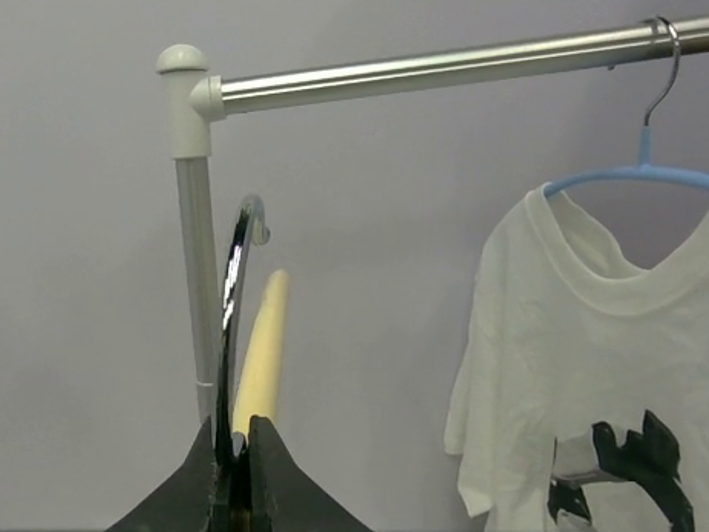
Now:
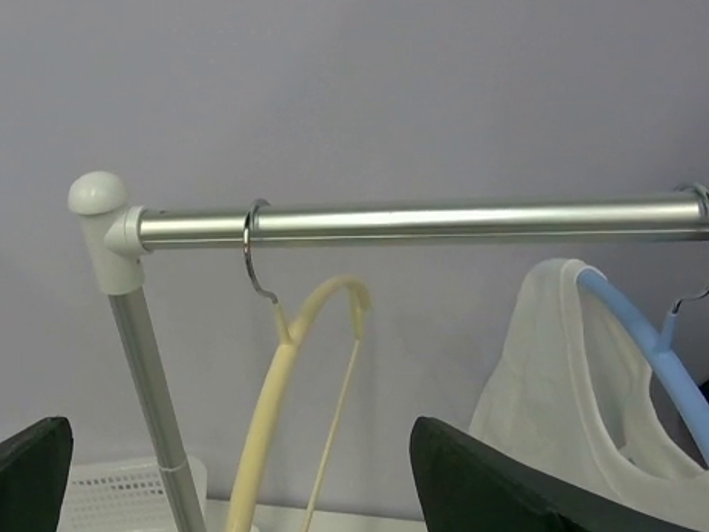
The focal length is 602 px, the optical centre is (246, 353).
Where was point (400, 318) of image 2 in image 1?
[374, 318]
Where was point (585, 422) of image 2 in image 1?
[583, 294]
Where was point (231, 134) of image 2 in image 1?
[221, 151]
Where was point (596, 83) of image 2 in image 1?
[507, 94]
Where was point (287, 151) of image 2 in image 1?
[269, 163]
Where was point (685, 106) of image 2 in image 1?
[570, 109]
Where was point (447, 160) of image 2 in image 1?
[404, 162]
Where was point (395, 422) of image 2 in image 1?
[375, 439]
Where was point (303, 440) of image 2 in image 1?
hidden
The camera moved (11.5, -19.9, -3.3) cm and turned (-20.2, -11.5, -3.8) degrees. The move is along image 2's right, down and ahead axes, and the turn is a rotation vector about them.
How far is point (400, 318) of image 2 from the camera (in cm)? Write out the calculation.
In image 1: (374, 318)
Lens distortion: small
Corrected for the turn = (374, 318) rotated by (20.2, 11.5, 3.8) degrees = (538, 94)
Disparity in y = 94 - 318 = -224 px
Pixels from centre = 94 - 353 = -259 px
Depth = (focal length · move down - pixels from centre · move ahead) / disparity = (602 · (-19.9) - (-259) · (-3.3)) / (-224) = (-11979.8 - 854.7) / (-224) = -12834.5 / (-224) = 57.3 cm
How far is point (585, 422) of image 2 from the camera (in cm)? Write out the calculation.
In image 1: (583, 294)
Lens distortion: small
Corrected for the turn = (583, 294) rotated by (20.2, 11.5, 3.8) degrees = (829, 66)
Disparity in y = 66 - 422 = -356 px
Pixels from centre = 66 - 353 = -287 px
Depth = (focal length · move down - pixels from centre · move ahead) / disparity = (602 · (-19.9) - (-287) · (-3.3)) / (-356) = (-11979.8 - 947.1) / (-356) = -12926.9 / (-356) = 36.3 cm
